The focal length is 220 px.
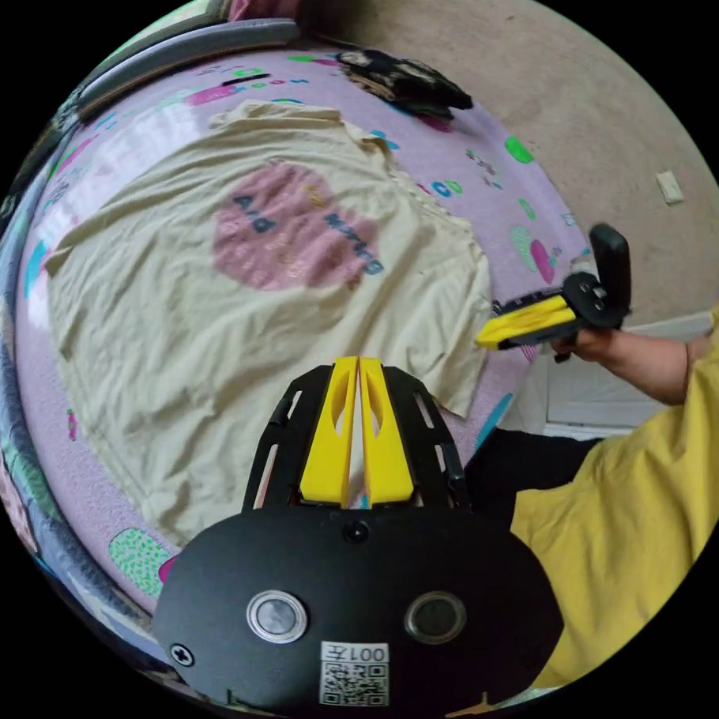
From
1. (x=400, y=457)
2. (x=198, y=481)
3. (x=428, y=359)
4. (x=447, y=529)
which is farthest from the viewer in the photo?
(x=428, y=359)

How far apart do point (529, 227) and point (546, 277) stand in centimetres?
15.7

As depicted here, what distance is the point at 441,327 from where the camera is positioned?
285mm

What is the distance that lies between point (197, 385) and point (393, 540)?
0.222 m

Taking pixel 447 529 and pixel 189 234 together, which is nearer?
pixel 447 529

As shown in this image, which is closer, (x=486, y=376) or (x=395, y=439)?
(x=395, y=439)

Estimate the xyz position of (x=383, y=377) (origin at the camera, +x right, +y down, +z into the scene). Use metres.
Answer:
(0.012, 0.009, 0.107)

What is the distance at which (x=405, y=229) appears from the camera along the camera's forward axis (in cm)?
28.6

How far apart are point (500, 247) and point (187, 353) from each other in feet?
1.763

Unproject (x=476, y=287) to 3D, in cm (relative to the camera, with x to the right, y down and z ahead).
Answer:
(18.7, -11.6, 31.6)

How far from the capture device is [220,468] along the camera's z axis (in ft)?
0.608

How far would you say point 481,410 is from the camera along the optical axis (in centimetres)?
29.4

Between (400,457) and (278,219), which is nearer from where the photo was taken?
(400,457)

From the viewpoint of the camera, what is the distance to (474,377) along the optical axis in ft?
0.966

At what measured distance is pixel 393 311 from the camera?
0.266 meters

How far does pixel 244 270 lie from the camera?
8.47 inches

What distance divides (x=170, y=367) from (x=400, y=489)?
9.41 inches

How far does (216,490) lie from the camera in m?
0.180

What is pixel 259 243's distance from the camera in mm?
224

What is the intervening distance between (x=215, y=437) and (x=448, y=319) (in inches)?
12.43

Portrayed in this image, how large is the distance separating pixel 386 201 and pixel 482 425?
1.203 feet

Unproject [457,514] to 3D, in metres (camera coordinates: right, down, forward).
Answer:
(0.026, 0.042, 0.048)

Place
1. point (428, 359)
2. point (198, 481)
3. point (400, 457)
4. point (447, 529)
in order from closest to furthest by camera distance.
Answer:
point (447, 529), point (400, 457), point (198, 481), point (428, 359)
